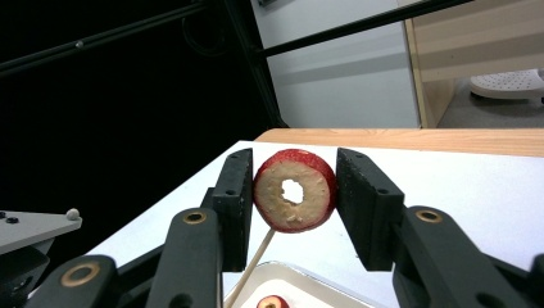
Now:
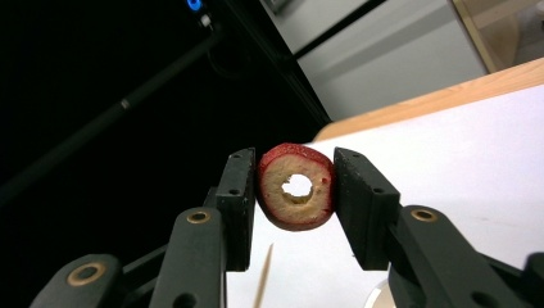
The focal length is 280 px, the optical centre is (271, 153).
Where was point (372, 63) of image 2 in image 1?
[333, 81]
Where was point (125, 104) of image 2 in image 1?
[79, 44]
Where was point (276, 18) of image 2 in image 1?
[259, 8]
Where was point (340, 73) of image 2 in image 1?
[303, 81]
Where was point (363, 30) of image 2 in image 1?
[334, 49]
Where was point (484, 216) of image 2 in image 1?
[341, 232]
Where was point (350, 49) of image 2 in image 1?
[318, 62]
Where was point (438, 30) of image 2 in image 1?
[393, 71]
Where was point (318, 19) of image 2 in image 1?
[298, 25]
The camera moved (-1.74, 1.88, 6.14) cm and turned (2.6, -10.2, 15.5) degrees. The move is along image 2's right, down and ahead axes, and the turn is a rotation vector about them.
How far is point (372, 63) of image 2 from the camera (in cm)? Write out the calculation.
Match in image 1: (333, 81)
Lens distortion: small
Corrected for the turn = (333, 81) rotated by (-2.6, 10.2, -15.5) degrees = (365, 70)
Parallax in x = 365 − 372 = -7 px, too small to triangulate
Depth by eye ≈ 144.4 cm
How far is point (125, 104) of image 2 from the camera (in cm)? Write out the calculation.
Match in image 1: (79, 44)
Lens distortion: small
Corrected for the turn = (79, 44) rotated by (-2.6, 10.2, -15.5) degrees = (129, 111)
Parallax in y = 111 − 104 = 7 px, too small to triangulate
Depth by eye ≈ 112.4 cm
